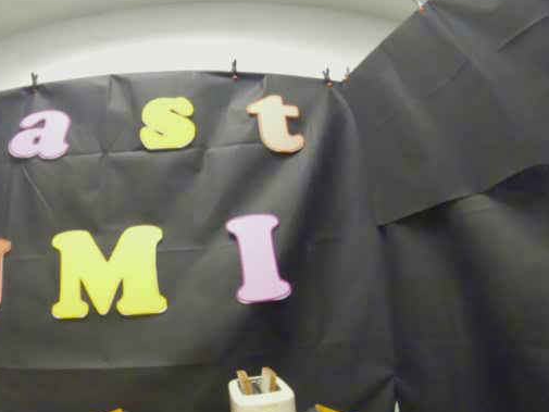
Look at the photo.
Who's closer to the camera, the spot at (438, 239) or the spot at (359, 97)?
A. the spot at (438, 239)
B. the spot at (359, 97)
-> A
distance camera the spot at (183, 240)
A. 64 cm
B. 105 cm
-> B
Length of the straight line joining the spot at (183, 240) and the spot at (438, 239)?
A. 77 cm
B. 38 cm
-> A
How far is the spot at (370, 362) from me, looking through this camera?
A. 21 cm
B. 102 cm
C. 224 cm
D. 47 cm
-> B
